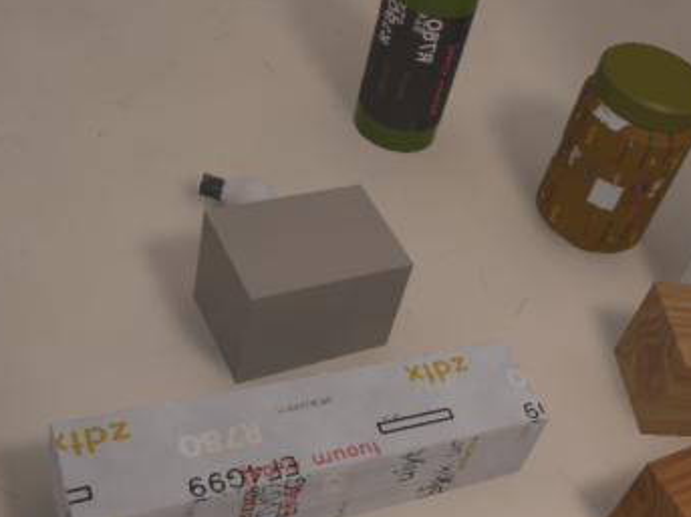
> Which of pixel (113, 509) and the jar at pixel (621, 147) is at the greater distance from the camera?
The jar at pixel (621, 147)
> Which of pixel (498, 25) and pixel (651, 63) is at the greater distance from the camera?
Pixel (498, 25)
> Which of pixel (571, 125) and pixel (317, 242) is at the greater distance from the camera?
Pixel (571, 125)
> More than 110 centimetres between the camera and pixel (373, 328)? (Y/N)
N
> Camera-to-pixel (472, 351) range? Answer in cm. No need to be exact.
41 centimetres
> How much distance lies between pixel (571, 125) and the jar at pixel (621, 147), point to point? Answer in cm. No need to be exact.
3 centimetres
